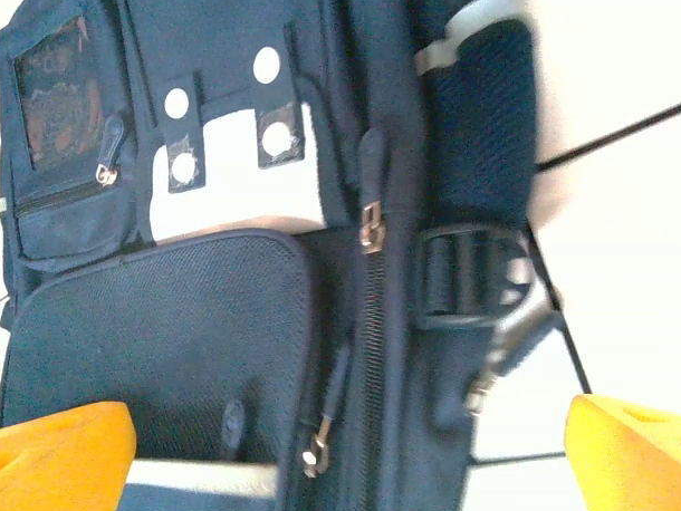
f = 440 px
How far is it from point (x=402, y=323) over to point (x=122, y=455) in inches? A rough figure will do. ~4 inches.
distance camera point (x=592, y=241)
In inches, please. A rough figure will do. ~6 inches.
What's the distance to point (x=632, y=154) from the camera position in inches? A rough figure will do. ~6 inches.
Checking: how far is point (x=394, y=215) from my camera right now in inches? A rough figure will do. ~6 inches.
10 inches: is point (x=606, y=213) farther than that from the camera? No.
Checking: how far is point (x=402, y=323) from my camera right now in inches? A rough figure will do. ~6 inches.
